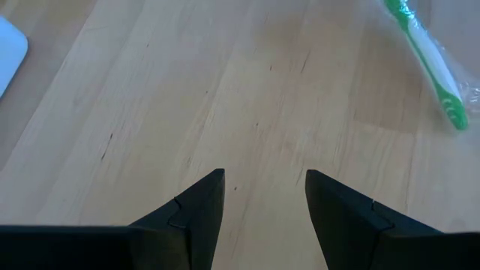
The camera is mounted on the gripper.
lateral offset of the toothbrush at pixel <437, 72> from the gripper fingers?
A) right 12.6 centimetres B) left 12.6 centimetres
A
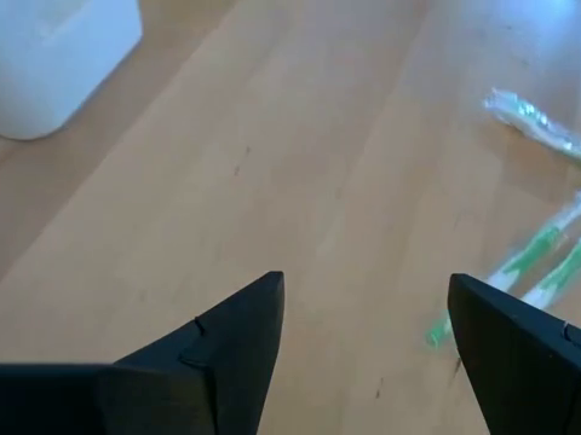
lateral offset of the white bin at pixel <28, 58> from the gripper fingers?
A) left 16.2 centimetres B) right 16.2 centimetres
A
